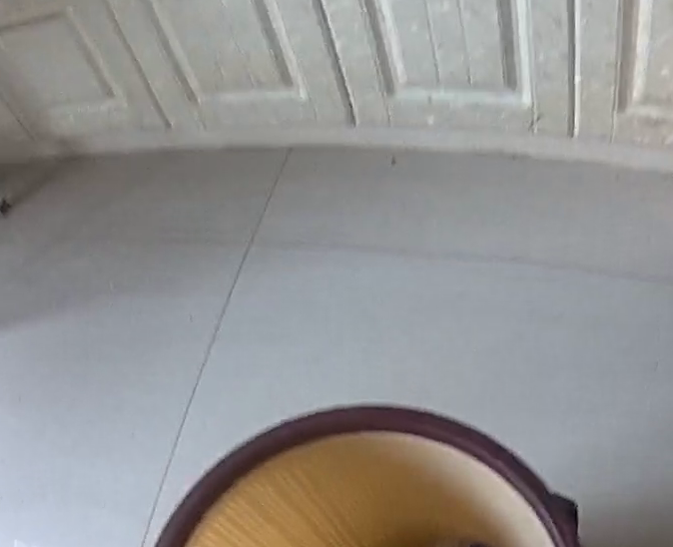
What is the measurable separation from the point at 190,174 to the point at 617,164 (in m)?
0.732

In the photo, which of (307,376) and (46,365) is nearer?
(307,376)

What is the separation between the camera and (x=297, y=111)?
122.5 cm

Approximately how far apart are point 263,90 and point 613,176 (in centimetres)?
57.0

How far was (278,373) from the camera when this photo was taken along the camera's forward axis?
1038mm

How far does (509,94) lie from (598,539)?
64.1cm

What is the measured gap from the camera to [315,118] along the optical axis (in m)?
1.230

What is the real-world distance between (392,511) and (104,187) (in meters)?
1.069

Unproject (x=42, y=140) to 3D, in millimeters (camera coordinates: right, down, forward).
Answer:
(-598, -297, 1439)

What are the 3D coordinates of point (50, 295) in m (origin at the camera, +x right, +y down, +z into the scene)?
(-0.504, 0.021, 1.254)

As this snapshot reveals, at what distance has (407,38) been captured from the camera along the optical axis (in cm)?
103.5

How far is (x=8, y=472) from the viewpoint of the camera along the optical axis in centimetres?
106.1

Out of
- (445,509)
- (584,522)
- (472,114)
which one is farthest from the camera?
(472,114)

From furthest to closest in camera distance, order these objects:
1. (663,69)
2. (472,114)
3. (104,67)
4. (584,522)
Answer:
(104,67)
(472,114)
(663,69)
(584,522)

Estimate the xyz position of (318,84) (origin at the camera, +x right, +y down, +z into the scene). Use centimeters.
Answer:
(-3.2, -30.3, 115.9)

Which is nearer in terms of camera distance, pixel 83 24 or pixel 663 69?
pixel 663 69

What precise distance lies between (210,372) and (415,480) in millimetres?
666

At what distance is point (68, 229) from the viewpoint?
1343mm

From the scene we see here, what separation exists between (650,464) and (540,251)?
0.356 m

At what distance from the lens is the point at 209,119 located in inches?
50.83

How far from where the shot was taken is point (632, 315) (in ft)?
3.150

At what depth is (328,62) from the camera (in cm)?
111.5

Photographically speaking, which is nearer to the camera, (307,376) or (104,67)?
(307,376)
